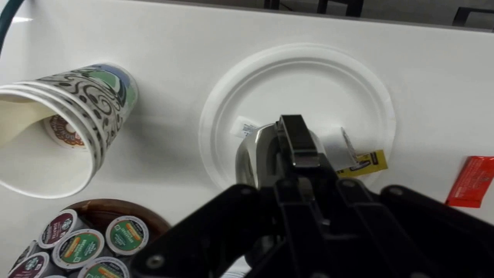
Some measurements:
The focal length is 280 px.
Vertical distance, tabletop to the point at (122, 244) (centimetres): 6
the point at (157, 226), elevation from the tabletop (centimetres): 2
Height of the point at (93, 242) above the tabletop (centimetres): 7
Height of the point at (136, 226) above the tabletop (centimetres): 3
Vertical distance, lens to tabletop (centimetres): 31
